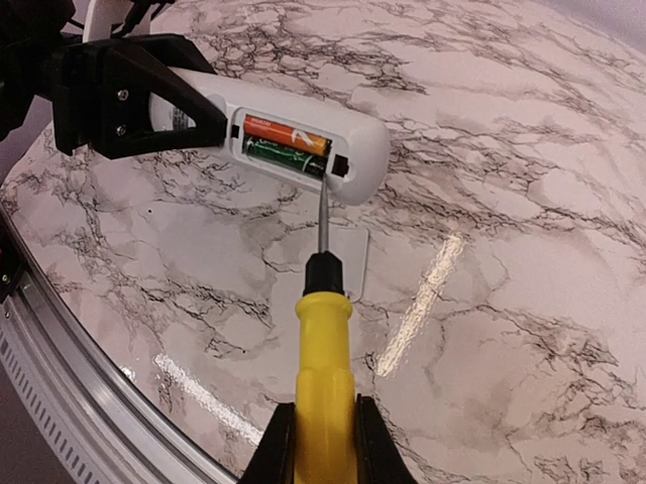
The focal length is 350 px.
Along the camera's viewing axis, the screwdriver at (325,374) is 0.090 meters out.
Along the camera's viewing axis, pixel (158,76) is 0.152 meters out.
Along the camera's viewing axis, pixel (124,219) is 0.325 meters out.
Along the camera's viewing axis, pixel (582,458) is 0.167 meters out.
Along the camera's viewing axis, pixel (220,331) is 0.259 meters out.
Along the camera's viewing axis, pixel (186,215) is 0.311 meters out.
